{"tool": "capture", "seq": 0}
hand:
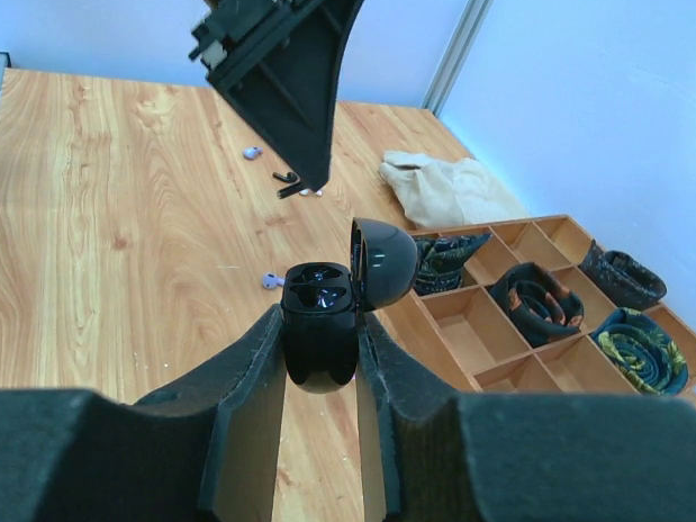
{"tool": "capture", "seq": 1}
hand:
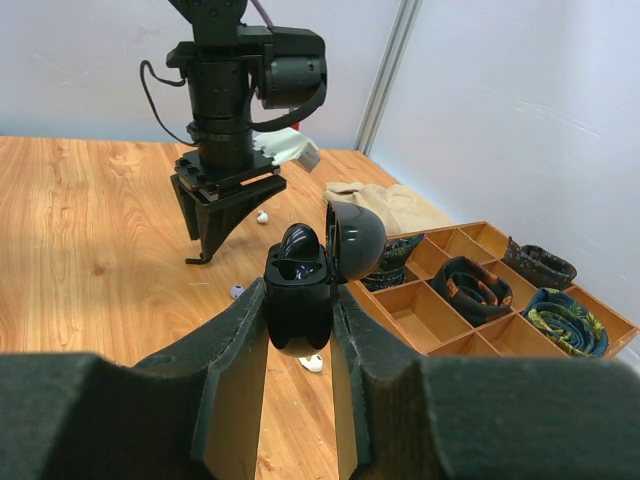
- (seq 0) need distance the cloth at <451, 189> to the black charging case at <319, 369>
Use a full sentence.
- Going straight from the cloth at <451, 189> to the black charging case at <319, 369> covers 19.2 inches.
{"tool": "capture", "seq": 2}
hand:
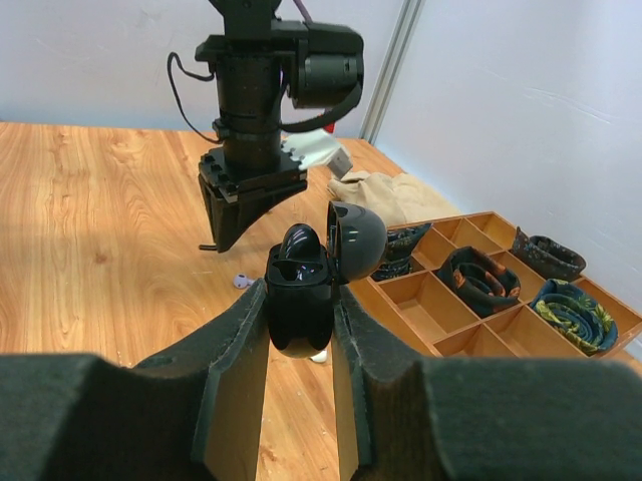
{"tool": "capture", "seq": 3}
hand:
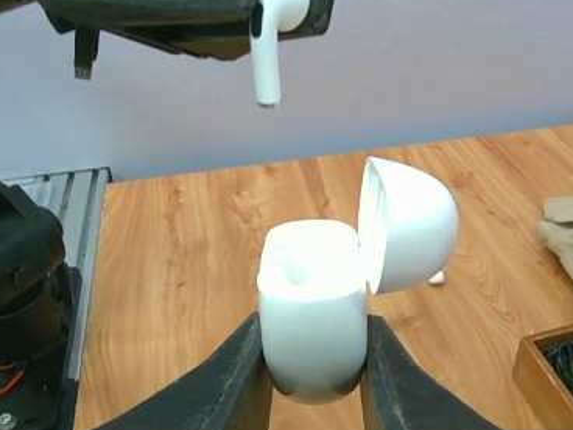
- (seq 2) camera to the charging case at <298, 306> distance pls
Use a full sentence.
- Seen from the camera, the charging case at <298, 306> lies at a depth of 4.3 inches.
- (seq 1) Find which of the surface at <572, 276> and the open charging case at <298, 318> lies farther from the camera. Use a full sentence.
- In terms of distance to the camera, between the surface at <572, 276> and the open charging case at <298, 318> the larger belongs to the surface at <572, 276>.
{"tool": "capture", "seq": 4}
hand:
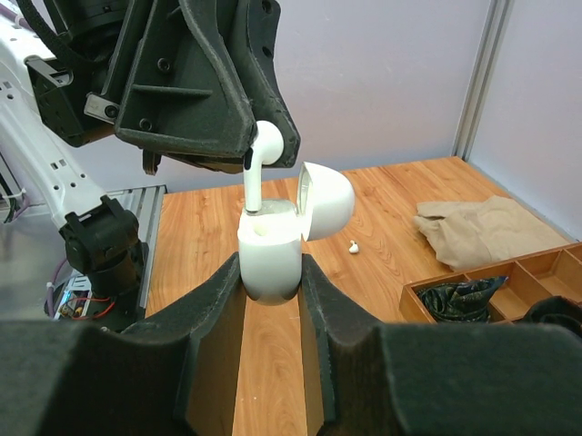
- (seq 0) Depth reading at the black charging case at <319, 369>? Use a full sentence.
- The black charging case at <319, 369> is at a depth of 4.5 inches.
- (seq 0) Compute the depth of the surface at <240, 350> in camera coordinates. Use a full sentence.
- Seen from the camera, the surface at <240, 350> lies at a depth of 4.0 inches.
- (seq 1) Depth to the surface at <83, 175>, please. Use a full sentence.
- The picture puts the surface at <83, 175> at a depth of 21.9 inches.
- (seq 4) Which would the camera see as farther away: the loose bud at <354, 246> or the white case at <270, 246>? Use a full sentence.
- Comparing how far the loose bud at <354, 246> and the white case at <270, 246> are from the camera, the farther is the loose bud.
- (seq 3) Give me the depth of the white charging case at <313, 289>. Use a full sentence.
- The camera sees the white charging case at <313, 289> at a depth of 4.2 inches.
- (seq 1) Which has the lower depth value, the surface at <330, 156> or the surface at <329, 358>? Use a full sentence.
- Weighing the surface at <330, 156> against the surface at <329, 358> for camera distance, the nearer is the surface at <329, 358>.
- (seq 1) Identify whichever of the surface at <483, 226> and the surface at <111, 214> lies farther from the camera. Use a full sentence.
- From the camera's viewpoint, the farther of the surface at <483, 226> and the surface at <111, 214> is the surface at <483, 226>.
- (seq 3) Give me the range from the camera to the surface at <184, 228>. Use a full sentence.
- From the lens, the surface at <184, 228> is about 27.2 inches away.
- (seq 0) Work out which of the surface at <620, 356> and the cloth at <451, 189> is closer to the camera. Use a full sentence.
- For the surface at <620, 356> versus the cloth at <451, 189>, closer to the camera is the surface at <620, 356>.
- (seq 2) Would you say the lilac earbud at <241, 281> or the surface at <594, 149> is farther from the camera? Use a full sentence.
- Looking at the lilac earbud at <241, 281> and the surface at <594, 149>, the one further back is the surface at <594, 149>.
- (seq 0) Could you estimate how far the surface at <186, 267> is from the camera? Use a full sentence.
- The surface at <186, 267> appears at a camera distance of 16.6 inches.
